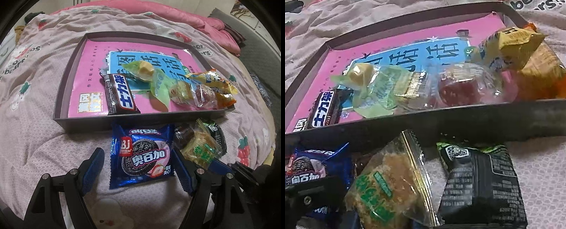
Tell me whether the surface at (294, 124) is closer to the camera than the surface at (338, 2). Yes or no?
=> yes
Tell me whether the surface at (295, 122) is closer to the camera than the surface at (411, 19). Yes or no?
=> yes
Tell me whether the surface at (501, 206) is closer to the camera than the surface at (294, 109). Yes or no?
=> yes
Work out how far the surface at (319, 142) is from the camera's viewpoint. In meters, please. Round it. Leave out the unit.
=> 0.17
